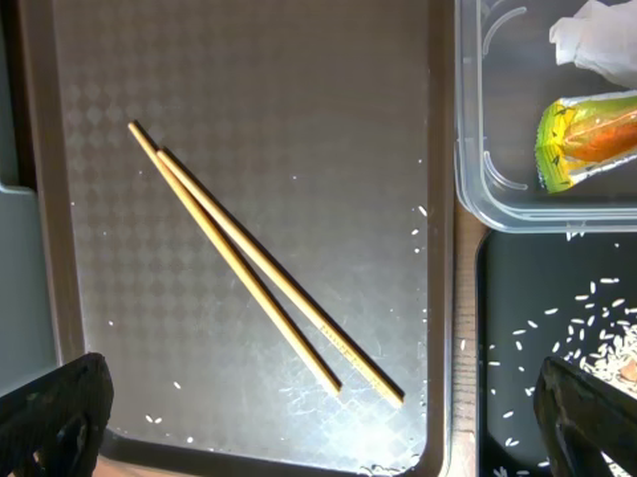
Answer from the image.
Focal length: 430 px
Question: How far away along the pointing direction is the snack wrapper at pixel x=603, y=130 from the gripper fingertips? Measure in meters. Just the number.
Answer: 0.150

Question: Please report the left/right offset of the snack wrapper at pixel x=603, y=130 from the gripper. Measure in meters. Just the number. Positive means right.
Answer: 0.145

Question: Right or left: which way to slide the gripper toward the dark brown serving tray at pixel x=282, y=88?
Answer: left

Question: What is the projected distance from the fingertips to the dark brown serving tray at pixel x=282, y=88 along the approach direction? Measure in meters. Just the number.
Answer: 0.224

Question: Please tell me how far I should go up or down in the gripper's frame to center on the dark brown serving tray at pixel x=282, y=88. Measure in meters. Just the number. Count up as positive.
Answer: 0.043

